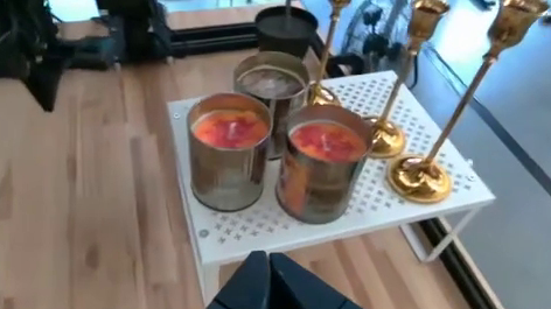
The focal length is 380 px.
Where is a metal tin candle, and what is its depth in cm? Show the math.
Position in the image: (228, 119)
Edge pixels: (229, 93), (229, 210)
Size in pixels = 210 - 93 = 117 px
Real size ≈ 11.0 cm
Distance from the camera = focal length · real size / size in pixels = 380 · 11.0 / 117 = 35.7 cm
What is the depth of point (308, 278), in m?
0.086
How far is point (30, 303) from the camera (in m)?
0.479
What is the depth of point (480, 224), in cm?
161.1
